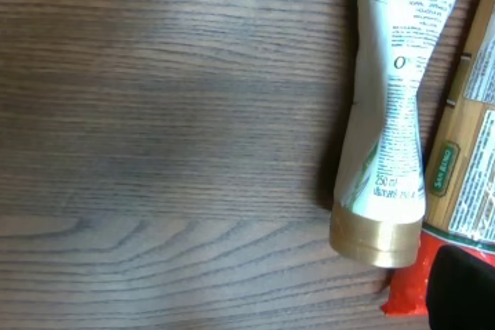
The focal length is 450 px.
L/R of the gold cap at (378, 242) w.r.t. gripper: right
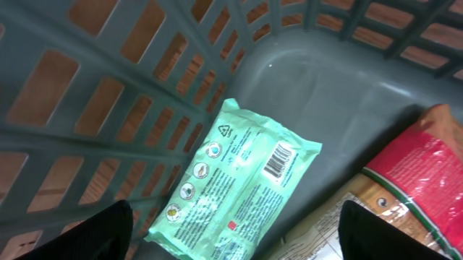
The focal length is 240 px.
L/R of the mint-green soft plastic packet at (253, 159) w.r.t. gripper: right
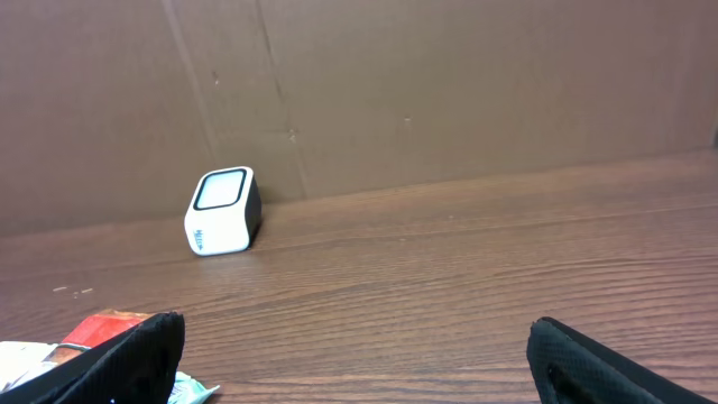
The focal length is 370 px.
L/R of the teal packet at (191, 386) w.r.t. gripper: left
